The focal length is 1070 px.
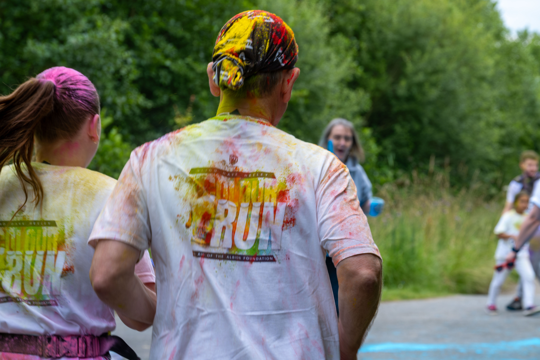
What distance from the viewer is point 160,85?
25766mm

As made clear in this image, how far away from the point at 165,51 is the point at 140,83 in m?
1.06

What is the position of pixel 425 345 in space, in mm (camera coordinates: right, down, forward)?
(1608, 1711, 11094)

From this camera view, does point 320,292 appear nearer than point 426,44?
Yes

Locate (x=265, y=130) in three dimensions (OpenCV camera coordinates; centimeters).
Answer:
(-1, -13, 272)

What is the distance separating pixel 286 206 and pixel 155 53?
21794mm

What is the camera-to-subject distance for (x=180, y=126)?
62.2ft

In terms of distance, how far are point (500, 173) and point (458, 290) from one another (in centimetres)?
3380

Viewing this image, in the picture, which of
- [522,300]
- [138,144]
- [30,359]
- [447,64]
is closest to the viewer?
[30,359]

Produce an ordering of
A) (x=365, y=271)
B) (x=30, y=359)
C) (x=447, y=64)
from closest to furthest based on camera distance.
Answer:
(x=365, y=271), (x=30, y=359), (x=447, y=64)

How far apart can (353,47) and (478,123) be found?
613 cm

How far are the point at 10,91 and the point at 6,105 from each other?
38 cm

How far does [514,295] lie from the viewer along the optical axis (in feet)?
57.2

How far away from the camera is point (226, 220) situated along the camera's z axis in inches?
102

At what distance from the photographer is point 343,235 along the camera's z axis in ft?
8.21

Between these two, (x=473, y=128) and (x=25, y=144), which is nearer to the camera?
(x=25, y=144)

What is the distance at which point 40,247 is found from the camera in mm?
3193

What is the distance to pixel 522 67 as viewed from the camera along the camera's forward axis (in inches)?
2346

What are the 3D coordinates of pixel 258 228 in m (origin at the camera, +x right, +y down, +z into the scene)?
(-0.03, 0.12, 2.58)

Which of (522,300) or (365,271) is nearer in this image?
(365,271)

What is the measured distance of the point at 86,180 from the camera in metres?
3.31

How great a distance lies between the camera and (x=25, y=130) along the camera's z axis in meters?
3.32

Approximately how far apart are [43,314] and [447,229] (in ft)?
57.3
